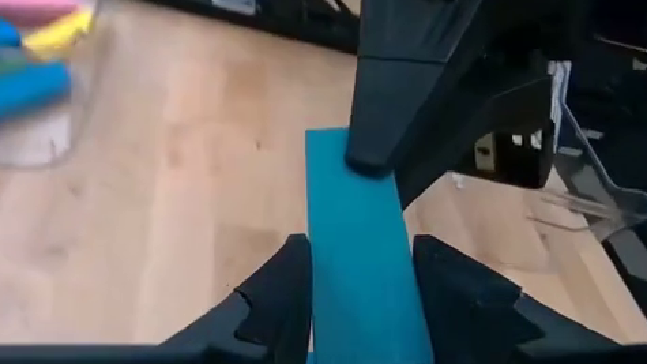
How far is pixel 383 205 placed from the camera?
108mm

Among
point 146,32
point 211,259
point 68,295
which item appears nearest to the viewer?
point 68,295

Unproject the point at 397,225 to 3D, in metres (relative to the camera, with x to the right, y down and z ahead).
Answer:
(0.017, 0.010, 0.104)

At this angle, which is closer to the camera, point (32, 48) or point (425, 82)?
point (425, 82)

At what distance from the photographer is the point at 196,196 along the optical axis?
0.34 meters

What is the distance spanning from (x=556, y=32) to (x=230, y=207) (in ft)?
0.83

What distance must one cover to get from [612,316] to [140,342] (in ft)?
1.38

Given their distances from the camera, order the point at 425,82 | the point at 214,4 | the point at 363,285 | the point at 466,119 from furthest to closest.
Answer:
the point at 214,4, the point at 466,119, the point at 425,82, the point at 363,285

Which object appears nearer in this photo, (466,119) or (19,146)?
(466,119)

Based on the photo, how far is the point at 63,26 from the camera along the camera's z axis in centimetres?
38.8

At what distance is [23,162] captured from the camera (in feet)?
1.00

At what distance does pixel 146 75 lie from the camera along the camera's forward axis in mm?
408

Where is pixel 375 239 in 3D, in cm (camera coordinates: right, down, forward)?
(1.2, 1.3, 10.2)

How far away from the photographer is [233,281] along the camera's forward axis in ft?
1.00

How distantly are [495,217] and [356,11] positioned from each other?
35.6 centimetres

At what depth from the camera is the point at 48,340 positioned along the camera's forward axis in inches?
9.49

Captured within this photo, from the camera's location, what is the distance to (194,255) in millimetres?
307

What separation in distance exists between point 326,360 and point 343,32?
52.0 centimetres

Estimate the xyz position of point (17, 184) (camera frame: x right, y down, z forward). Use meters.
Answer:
(-0.207, 0.002, 0.294)

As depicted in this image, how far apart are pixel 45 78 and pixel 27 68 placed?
0.01 metres

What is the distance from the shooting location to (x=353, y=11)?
24.90 inches

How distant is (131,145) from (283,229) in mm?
139

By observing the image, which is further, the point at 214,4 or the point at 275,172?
the point at 214,4
